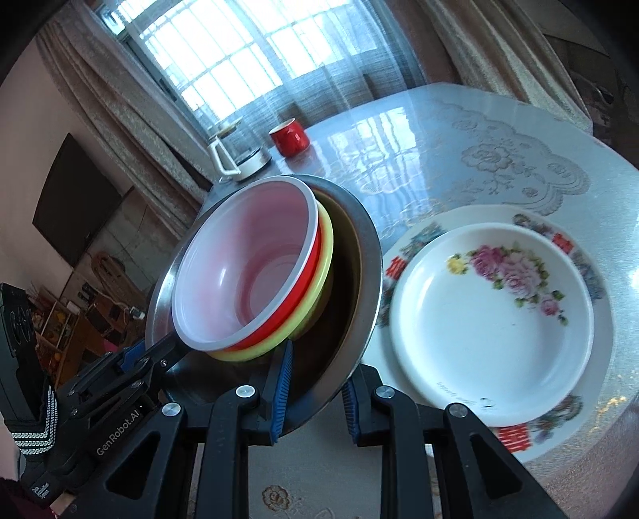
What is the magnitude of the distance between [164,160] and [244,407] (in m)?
1.133

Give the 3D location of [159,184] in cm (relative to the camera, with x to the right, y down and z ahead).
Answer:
(-78.1, -47.1, 99.2)

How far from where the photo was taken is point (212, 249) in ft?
0.555

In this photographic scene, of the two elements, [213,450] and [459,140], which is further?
[459,140]

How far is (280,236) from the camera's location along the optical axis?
17.2 centimetres

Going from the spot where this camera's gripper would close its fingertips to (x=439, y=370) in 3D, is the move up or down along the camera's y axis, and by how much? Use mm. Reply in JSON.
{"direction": "down", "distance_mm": 25}

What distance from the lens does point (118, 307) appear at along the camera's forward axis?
1.537 metres

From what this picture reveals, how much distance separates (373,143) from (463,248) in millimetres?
366

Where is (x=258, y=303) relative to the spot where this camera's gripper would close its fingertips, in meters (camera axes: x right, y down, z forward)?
(-0.041, -0.018, 0.044)

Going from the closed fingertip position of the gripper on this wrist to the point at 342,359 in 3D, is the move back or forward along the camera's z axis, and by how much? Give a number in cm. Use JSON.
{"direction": "back", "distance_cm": 3.7}

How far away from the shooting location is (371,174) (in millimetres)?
362

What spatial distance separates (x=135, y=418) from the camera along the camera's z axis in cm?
7.4

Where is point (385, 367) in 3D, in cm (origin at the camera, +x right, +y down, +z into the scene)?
(4.5, 5.6, 14.4)

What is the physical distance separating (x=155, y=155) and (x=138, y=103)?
0.915 ft

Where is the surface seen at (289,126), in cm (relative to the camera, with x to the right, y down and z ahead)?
(-6.2, -38.3, 53.2)

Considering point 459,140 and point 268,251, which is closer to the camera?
point 268,251

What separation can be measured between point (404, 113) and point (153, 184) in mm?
1149

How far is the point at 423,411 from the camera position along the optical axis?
69 millimetres

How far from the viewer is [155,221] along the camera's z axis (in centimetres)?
124.7

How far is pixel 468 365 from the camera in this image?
133mm

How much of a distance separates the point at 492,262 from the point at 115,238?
1866 mm

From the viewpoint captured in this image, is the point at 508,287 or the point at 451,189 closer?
the point at 508,287

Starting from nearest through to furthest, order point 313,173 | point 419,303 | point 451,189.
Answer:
point 419,303 < point 451,189 < point 313,173

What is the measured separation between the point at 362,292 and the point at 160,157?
112.5cm

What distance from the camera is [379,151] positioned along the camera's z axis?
0.405m

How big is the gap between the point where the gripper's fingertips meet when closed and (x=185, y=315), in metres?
0.083

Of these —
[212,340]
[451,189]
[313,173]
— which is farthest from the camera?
[313,173]
